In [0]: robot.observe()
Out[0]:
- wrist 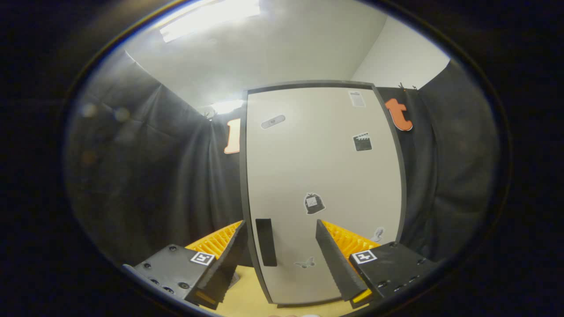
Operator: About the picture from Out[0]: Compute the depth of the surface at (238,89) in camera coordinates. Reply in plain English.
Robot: The surface at (238,89) sits 171.2 centimeters from the camera.
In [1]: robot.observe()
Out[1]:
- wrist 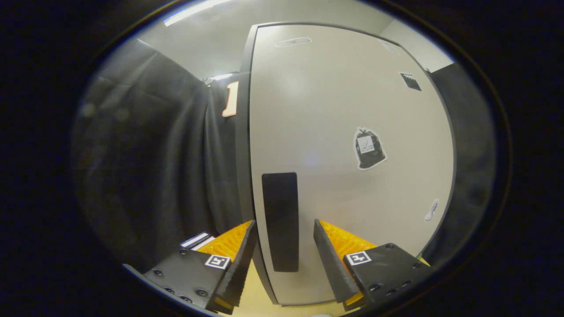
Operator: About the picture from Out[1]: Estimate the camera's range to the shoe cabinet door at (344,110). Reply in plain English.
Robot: Relative to the camera, the shoe cabinet door at (344,110) sits at a depth of 13.8 centimeters.
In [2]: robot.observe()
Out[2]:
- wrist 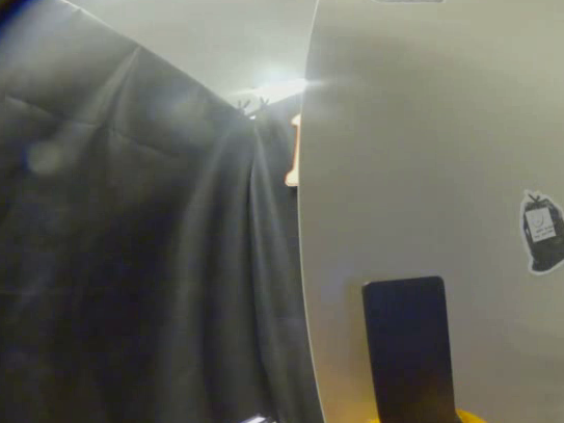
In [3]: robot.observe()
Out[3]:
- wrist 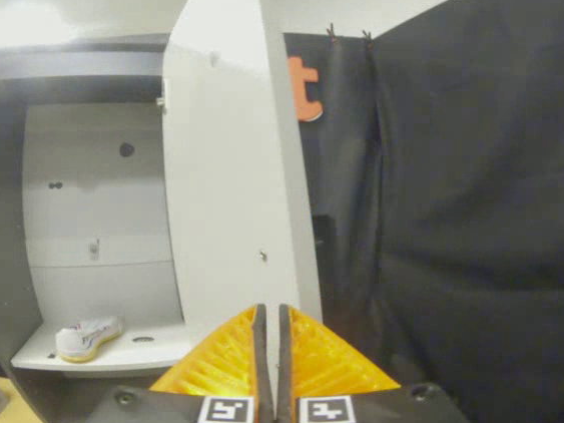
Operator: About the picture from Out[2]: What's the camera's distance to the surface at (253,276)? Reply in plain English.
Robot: Judging by eye, the surface at (253,276) is 96.3 centimeters from the camera.
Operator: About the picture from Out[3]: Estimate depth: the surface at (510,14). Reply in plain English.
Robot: The range from the camera to the surface at (510,14) is 55.7 centimeters.
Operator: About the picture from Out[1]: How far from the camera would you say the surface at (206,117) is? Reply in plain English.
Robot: From the lens, the surface at (206,117) is about 71.3 centimeters away.
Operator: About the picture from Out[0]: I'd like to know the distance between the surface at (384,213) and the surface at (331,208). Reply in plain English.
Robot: The distance from the surface at (384,213) to the surface at (331,208) is 11.9 centimeters.
